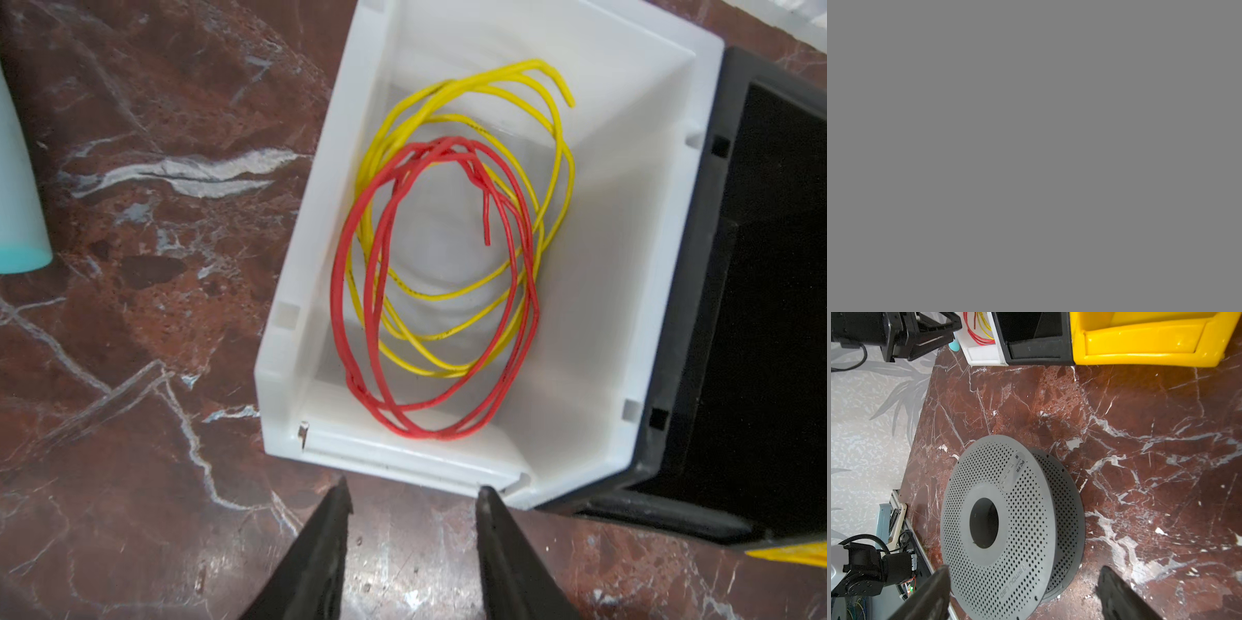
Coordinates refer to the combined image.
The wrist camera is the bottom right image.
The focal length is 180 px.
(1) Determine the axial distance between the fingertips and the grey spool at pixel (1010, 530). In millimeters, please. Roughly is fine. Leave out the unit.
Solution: 79
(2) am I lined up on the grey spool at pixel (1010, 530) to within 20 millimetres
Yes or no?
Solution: No.
